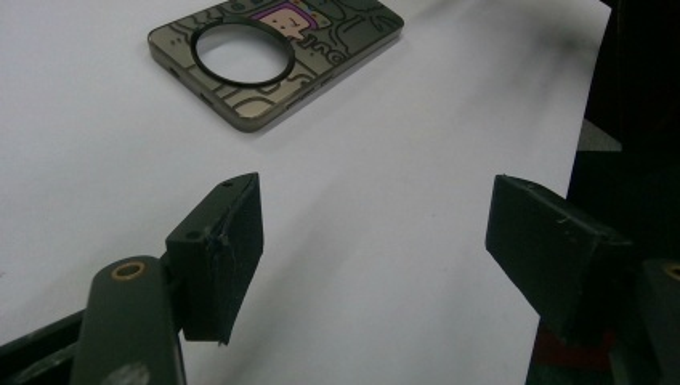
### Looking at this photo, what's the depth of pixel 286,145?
About 18.0 cm.

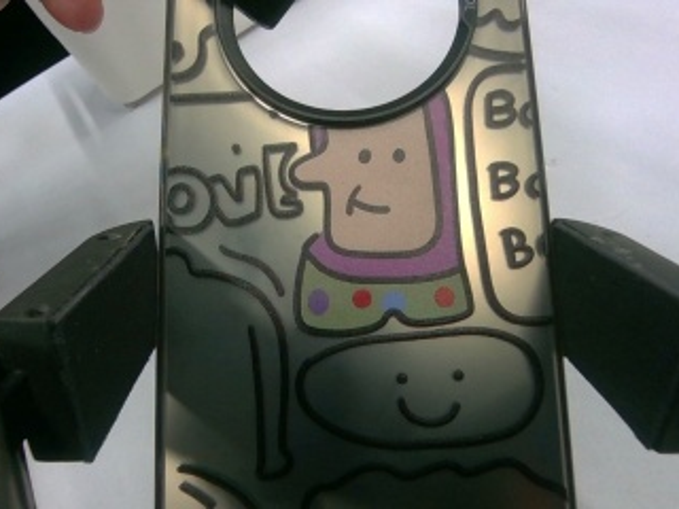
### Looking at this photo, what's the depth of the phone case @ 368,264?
About 9.2 cm.

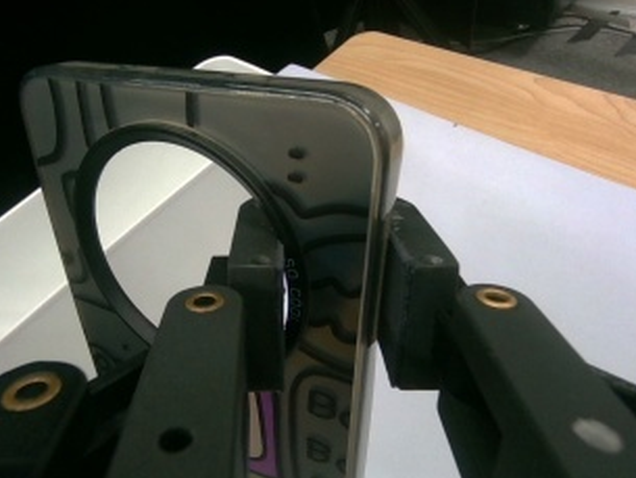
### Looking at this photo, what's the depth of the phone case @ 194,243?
About 29.1 cm.

